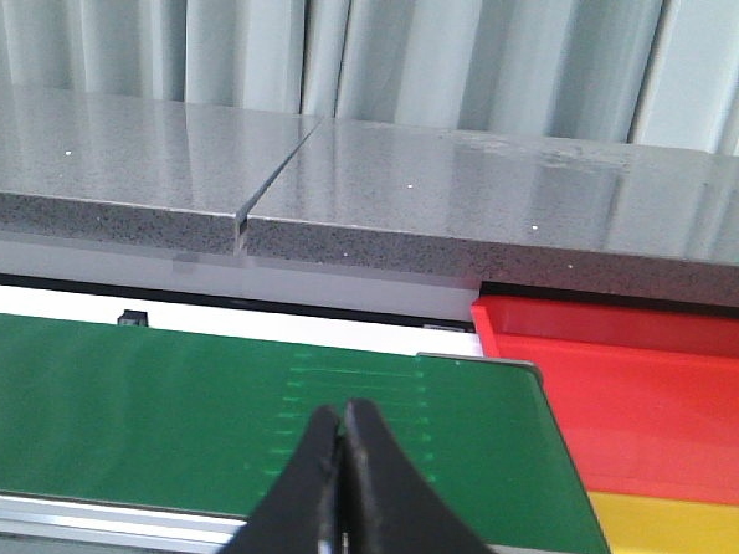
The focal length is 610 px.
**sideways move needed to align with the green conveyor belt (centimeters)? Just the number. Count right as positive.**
-14.4

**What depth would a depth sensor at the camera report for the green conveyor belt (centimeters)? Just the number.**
31.4

